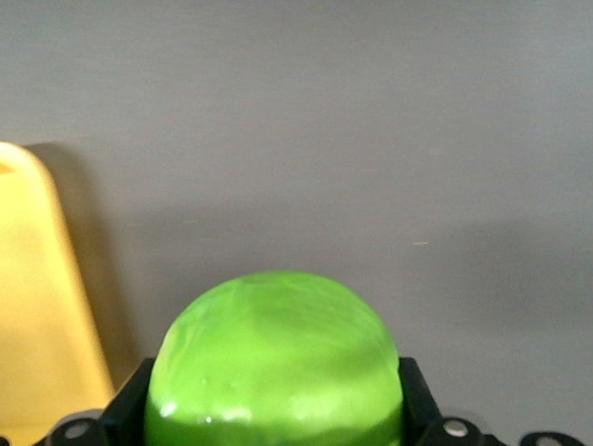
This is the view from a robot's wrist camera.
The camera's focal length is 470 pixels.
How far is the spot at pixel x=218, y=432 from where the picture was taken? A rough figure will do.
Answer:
Approximately 0.12 m
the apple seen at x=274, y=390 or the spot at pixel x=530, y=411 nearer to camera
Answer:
The apple seen at x=274, y=390
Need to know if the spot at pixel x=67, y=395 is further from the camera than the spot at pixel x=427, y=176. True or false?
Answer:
True
